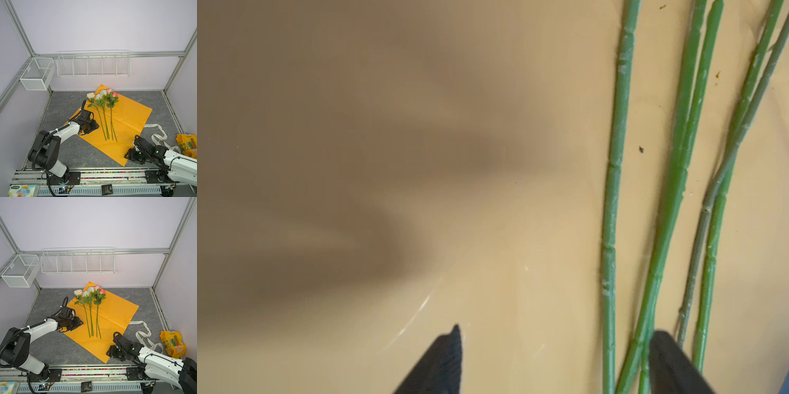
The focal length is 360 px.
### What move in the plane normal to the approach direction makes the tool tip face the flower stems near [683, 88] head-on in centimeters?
6.5 cm right, then 4.0 cm up

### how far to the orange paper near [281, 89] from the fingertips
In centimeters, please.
9.4 cm

